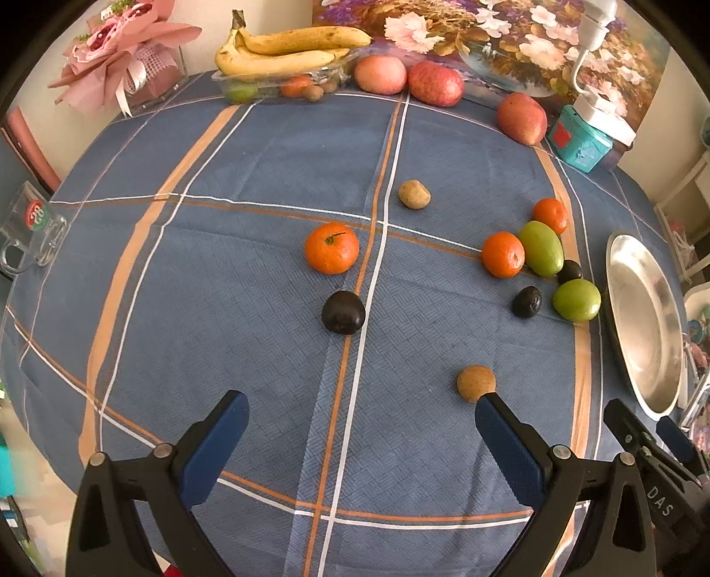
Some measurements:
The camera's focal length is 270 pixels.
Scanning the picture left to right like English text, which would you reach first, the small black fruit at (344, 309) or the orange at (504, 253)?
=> The small black fruit.
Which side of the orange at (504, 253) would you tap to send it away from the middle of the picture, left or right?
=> Left.
